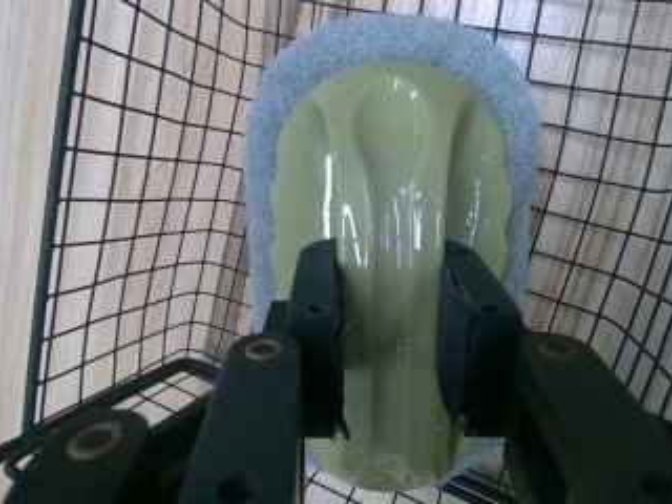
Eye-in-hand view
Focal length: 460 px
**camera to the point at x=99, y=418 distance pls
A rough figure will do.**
The point at x=99, y=418 sits about 6 cm away.

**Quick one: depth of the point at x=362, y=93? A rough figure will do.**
I'd estimate 9 cm.

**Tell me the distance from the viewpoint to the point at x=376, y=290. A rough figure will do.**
About 9 cm.

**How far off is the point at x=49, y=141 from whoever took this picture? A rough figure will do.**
22 cm, roughly.

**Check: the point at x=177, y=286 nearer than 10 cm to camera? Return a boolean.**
False

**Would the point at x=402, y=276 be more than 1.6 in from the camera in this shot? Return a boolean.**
True

